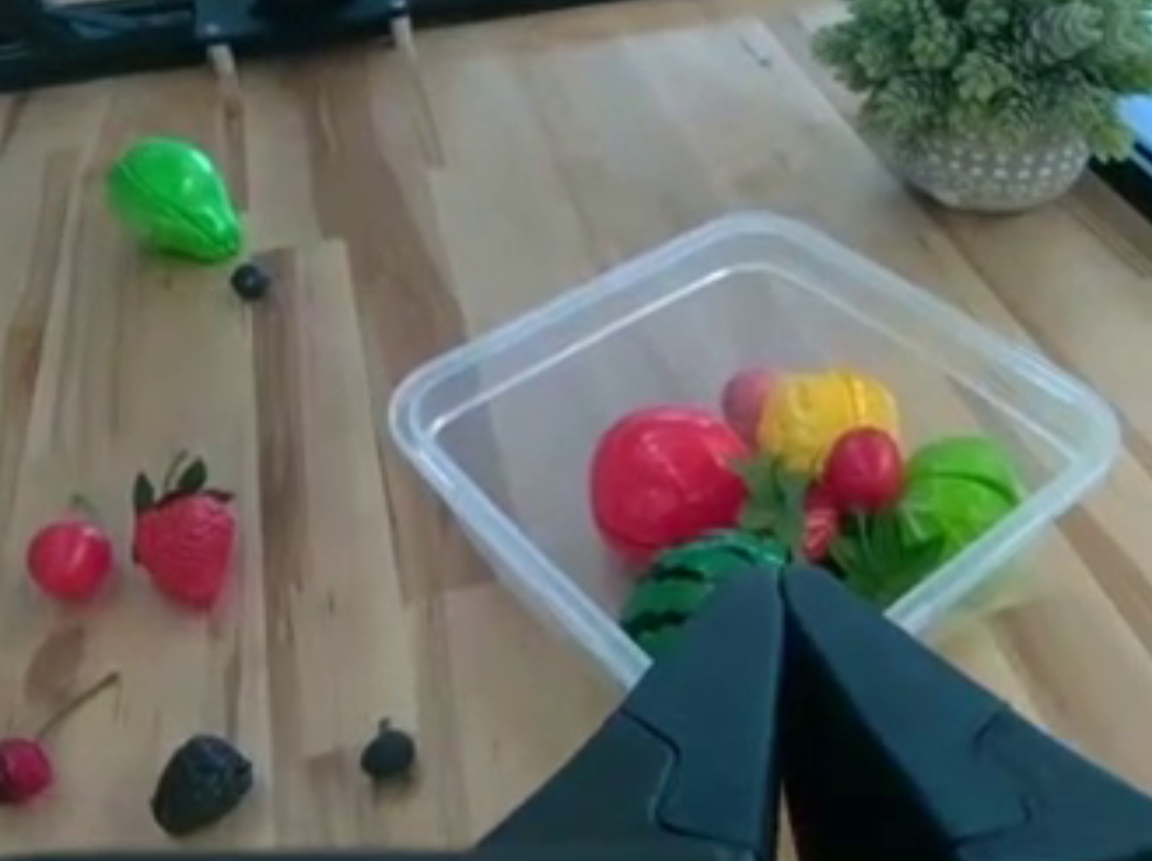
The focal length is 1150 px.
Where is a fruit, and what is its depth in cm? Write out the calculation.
Pixel: (187, 523)
Opposite edges: (134, 532), (232, 532)
Apparent size = 232 - 134 = 98 px
Real size ≈ 3.1 cm
Distance = focal length * real size / apparent size = 1150 * 3.1 / 98 = 36.4 cm
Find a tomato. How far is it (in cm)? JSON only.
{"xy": [863, 474], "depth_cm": 34.1}
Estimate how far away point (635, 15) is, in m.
0.721
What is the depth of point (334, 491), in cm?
41.7
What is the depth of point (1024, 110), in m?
0.471
